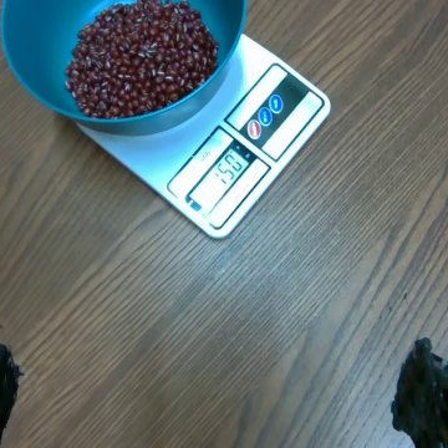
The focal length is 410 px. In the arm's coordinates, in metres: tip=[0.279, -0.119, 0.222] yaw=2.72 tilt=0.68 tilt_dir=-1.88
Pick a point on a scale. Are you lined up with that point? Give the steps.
Scale: pixel (209, 162)
Spot straight below the gripper: (236, 333)
Offset right in the image ≈ -0.021 m
Offset up in the image ≈ 0.133 m
Image right, in the arm's axes = (cos(yaw), sin(yaw)) = (cos(2.72), sin(2.72)) = (-0.912, 0.409)
Image up, in the arm's axes = (-sin(yaw), cos(yaw)) = (-0.409, -0.912)
Move = offset right * image right + offset up * image up = -0.021 * (-0.912, 0.409) + 0.133 * (-0.409, -0.912) = (-0.035, -0.130) m
Target = tip + move = (0.279, -0.119) + (-0.035, -0.130) = (0.244, -0.249) m
Length of the move = sqrt((-0.035)^2 + (-0.130)^2) = 0.135 m
Lined up (within 0.02 m)? 0.135 >= 0.02, so no
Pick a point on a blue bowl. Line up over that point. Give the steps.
Blue bowl: pixel (41, 23)
Spot straight below the gripper: (236, 333)
Offset right in the image ≈ -0.143 m
Offset up in the image ≈ 0.223 m
Image right, in the arm's axes = (cos(yaw), sin(yaw)) = (cos(2.72), sin(2.72)) = (-0.912, 0.409)
Image up, in the arm's axes = (-sin(yaw), cos(yaw)) = (-0.409, -0.912)
Move = offset right * image right + offset up * image up = -0.143 * (-0.912, 0.409) + 0.223 * (-0.409, -0.912) = (0.039, -0.262) m
Target = tip + move = (0.279, -0.119) + (0.039, -0.262) = (0.318, -0.381) m
Length of the move = sqrt(0.039^2 + (-0.262)^2) = 0.265 m
Already lined up (within 0.02 m)? 0.265 >= 0.02, so no
